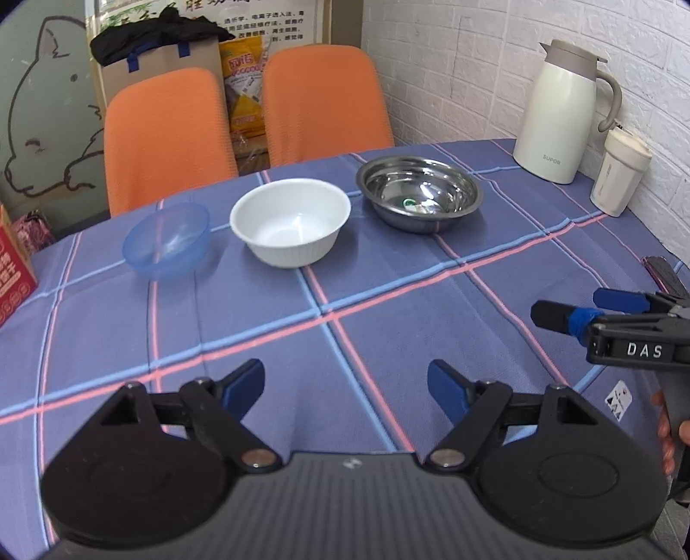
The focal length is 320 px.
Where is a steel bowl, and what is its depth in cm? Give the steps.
Location: (420, 192)
Edge pixels: (356, 183), (479, 207)
Size in pixels = √((479 - 356)² + (207 - 183)²) = 125 px
Actual size ≈ 13.2 cm
Depth = focal length × actual size / size in pixels = 320 × 13.2 / 125 = 33.8 cm
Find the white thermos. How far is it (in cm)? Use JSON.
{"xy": [565, 111], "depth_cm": 38.2}
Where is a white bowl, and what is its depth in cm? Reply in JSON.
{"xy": [291, 227], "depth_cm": 33.2}
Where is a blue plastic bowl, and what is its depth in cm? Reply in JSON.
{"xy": [166, 244], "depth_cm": 31.5}
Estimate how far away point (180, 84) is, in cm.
58.7
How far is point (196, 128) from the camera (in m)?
0.65
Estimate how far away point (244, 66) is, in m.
0.90
